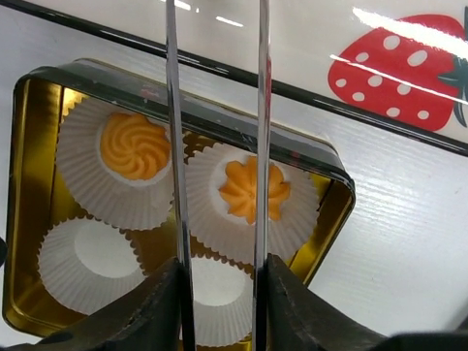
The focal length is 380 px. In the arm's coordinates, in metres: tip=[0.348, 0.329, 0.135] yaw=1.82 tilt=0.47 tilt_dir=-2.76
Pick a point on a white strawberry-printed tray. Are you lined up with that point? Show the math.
White strawberry-printed tray: at (437, 61)
Where the gripper would land: (240, 189)
Gap right in the image ~ 0.105 m
Gap up in the image ~ 0.070 m
Image right, in the arm's axes = (cos(yaw), sin(yaw)) = (cos(1.82), sin(1.82)) = (-0.247, 0.969)
Image up, in the arm's axes = (-sin(yaw), cos(yaw)) = (-0.969, -0.247)
Move = gap right * image right + gap up * image up = 0.105 * (-0.247, 0.969) + 0.070 * (-0.969, -0.247) = (-0.094, 0.084) m
Goal = tip + move = (0.348, 0.329) + (-0.094, 0.084) = (0.254, 0.413) m
Distance to move = sqrt((-0.094)**2 + 0.084**2) = 0.126 m
Lined up (within 0.02 m)? 0.126 >= 0.02, so no
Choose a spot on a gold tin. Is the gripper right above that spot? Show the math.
Gold tin: at (41, 202)
Where the gripper would land: (240, 189)
Gap right in the image ~ -0.114 m
Gap up in the image ~ -0.002 m
Image right, in the arm's axes = (cos(yaw), sin(yaw)) = (cos(1.82), sin(1.82)) = (-0.247, 0.969)
Image up, in the arm's axes = (-sin(yaw), cos(yaw)) = (-0.969, -0.247)
Move = gap right * image right + gap up * image up = -0.114 * (-0.247, 0.969) + (-0.002) * (-0.969, -0.247) = (0.030, -0.110) m
Goal = tip + move = (0.348, 0.329) + (0.030, -0.110) = (0.378, 0.219) m
Distance to move = sqrt(0.030**2 + (-0.110)**2) = 0.114 m
Lined up (within 0.02 m)? 0.114 >= 0.02, so no
